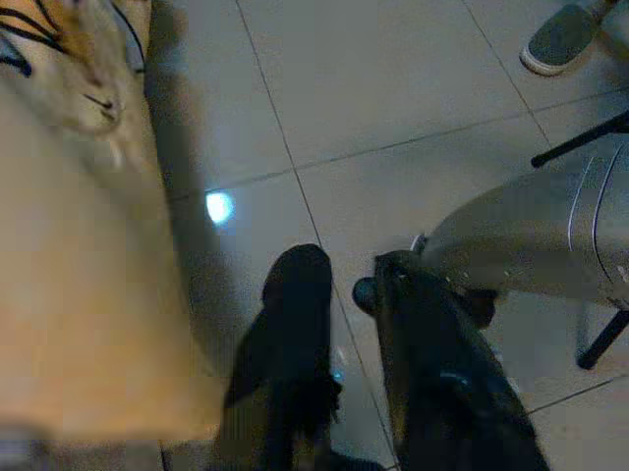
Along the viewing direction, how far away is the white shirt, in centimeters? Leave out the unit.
not in the image
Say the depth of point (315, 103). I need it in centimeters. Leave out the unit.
83.9
